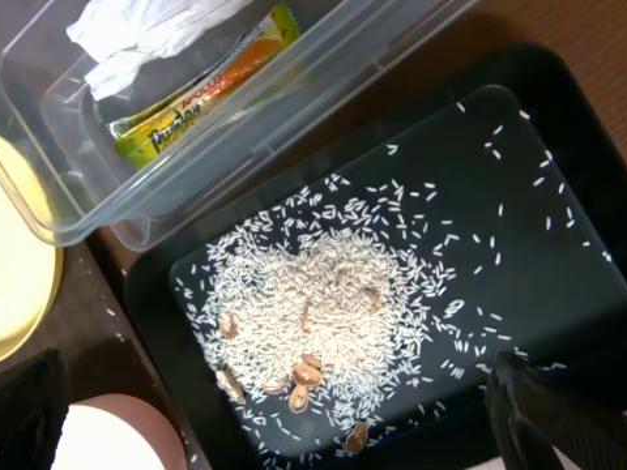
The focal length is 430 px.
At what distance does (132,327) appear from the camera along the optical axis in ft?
0.958

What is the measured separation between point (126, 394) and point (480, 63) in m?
0.307

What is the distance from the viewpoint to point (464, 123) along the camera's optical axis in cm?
25.6

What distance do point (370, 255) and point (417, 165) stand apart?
0.061m

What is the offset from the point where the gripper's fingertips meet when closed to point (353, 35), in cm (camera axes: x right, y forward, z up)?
(2.8, 10.4, 12.7)

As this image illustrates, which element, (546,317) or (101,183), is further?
(101,183)

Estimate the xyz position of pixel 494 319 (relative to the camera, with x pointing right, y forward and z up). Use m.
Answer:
(0.105, 0.259, -0.049)

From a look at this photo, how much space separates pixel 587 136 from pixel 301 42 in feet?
0.516

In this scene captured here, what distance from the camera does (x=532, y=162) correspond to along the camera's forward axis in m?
0.252

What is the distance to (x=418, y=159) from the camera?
26.0 cm

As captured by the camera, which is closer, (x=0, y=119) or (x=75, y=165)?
(x=0, y=119)

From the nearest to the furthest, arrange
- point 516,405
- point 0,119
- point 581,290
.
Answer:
point 516,405
point 0,119
point 581,290

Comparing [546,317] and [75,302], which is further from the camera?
[75,302]

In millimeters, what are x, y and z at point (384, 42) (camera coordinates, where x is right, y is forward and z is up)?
(41, 249, 112)

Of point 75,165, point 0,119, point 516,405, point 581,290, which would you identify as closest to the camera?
point 516,405

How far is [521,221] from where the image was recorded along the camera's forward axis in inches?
10.01

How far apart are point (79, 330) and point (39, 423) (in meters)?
0.253

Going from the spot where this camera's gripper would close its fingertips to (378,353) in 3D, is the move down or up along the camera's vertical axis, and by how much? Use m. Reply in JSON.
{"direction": "down", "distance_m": 0.039}

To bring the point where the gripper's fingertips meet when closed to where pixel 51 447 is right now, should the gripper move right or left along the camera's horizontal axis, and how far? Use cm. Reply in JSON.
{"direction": "left", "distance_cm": 4.5}

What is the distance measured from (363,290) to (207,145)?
137 millimetres

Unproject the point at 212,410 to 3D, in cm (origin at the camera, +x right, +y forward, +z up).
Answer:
(-6.7, 27.5, -11.6)

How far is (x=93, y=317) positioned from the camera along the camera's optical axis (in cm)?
29.6

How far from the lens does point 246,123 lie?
0.203 meters

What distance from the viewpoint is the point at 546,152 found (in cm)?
25.1

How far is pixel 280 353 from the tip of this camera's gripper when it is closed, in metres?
0.189

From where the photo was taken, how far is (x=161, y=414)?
0.288 m

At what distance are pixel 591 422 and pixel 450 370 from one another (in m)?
0.204
